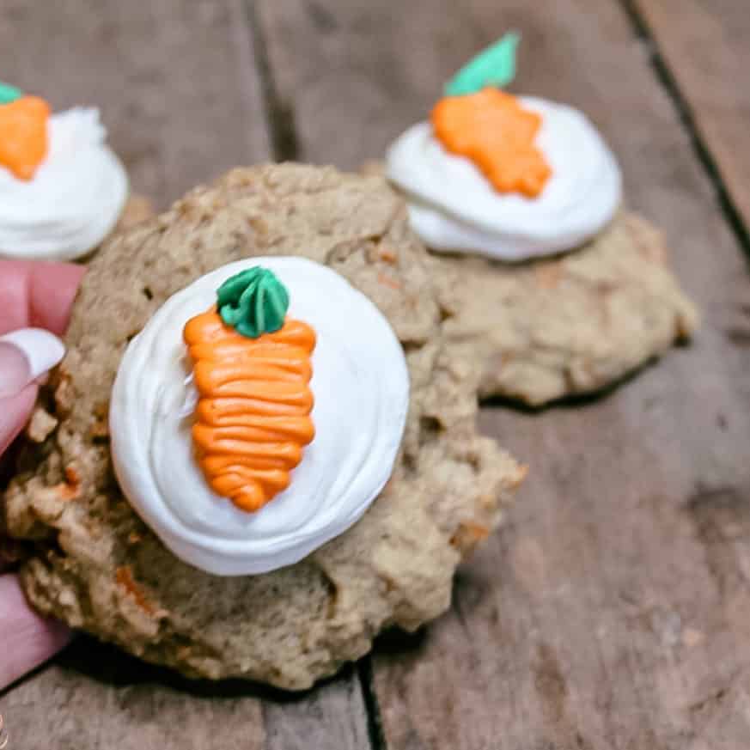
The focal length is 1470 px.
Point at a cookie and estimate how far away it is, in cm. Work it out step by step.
Pixel: (343, 571)
Edge pixels: (178, 667), (356, 177)
Size in pixels = √((356 - 178)² + (667 - 177)²) = 521 px
Physical size ≈ 7.4 cm
Depth = focal length · physical size / size in pixels = 1470 · 7.4 / 521 = 20.9 cm
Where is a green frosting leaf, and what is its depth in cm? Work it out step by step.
Pixel: (486, 69)
Edge pixels: (446, 95), (521, 39)
Size in pixels = √((521 - 446)² + (95 - 39)²) = 94 px
Physical size ≈ 1.8 cm
Depth = focal length · physical size / size in pixels = 1470 · 1.8 / 94 = 28.1 cm
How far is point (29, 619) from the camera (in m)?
0.22
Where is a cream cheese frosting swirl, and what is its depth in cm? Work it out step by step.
Pixel: (326, 465)
Edge pixels: (141, 516), (393, 332)
Size in pixels = √((393 - 141)² + (516 - 332)²) = 312 px
Physical size ≈ 4.1 cm
Depth = focal length · physical size / size in pixels = 1470 · 4.1 / 312 = 19.3 cm
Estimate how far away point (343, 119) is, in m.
0.33
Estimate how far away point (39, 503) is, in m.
0.20
